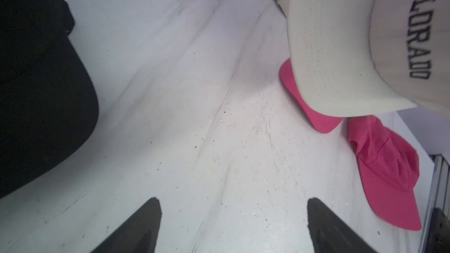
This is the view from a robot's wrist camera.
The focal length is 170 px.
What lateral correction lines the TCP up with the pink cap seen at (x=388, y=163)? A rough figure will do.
Right by 32cm.
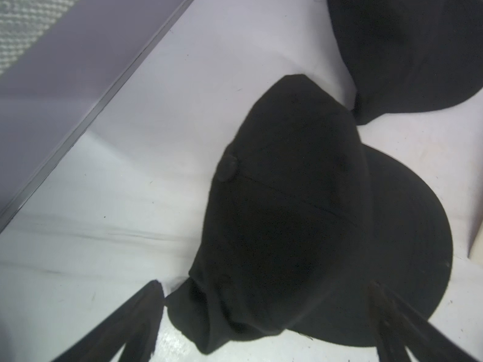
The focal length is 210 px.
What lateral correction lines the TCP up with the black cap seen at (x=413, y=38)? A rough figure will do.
Right by 13cm.
